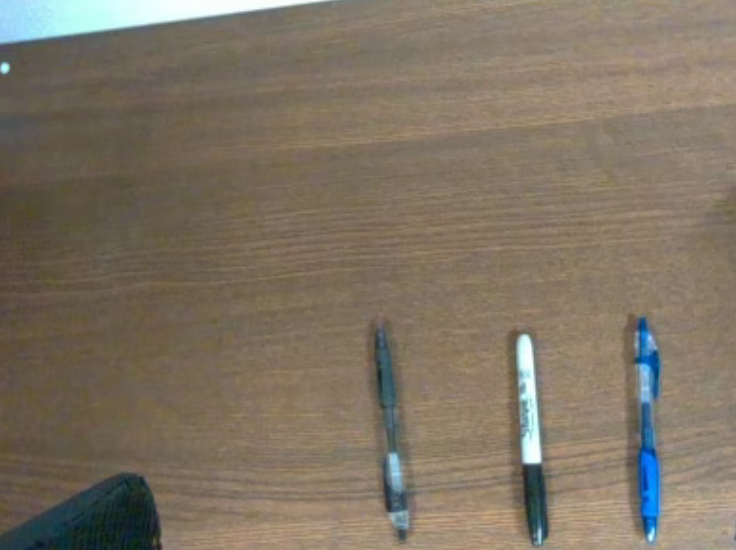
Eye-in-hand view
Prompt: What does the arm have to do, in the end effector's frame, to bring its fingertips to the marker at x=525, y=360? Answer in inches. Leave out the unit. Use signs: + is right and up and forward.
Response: [1.9, -6.2, 11.2]

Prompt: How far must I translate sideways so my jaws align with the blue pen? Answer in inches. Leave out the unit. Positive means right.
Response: 5.1

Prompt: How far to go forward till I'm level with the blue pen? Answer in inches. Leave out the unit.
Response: 11.0

